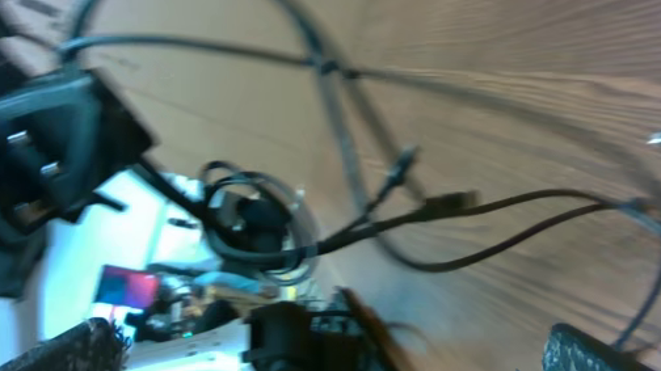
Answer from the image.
Operator: For the surface at (508, 353) and the surface at (188, 24), whose distance to the camera is larger? Return JSON.
Robot: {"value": "surface at (188, 24)"}
Operator: Report the depth value at the surface at (151, 16). Measure in meters. Return JSON.
Robot: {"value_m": 0.879}
Operator: Which is further off, the surface at (40, 83) or the surface at (230, 58)? Return JSON.
Robot: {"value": "surface at (230, 58)"}
Operator: Estimate how far from the lens the surface at (383, 296) is. Measure in meters. Return JSON.
Robot: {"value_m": 0.574}
Operator: Find the distance between the surface at (205, 102) and the camera. Measure in meters. Return JSON.
Robot: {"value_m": 0.956}
Operator: How far off is the surface at (383, 296) from the surface at (188, 24) (meters)? Return JSON.
Robot: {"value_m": 0.699}
